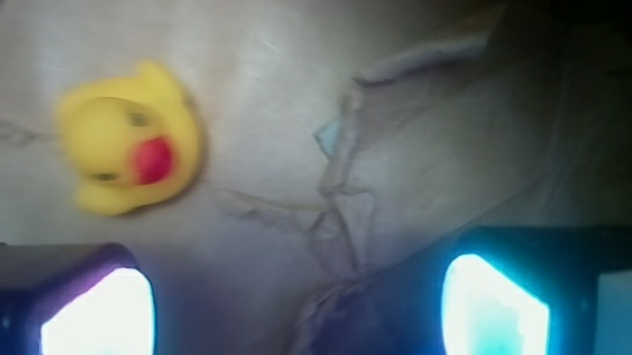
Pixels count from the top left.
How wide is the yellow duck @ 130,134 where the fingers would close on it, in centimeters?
2.6 cm.
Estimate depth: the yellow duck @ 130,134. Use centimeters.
7.0 cm.
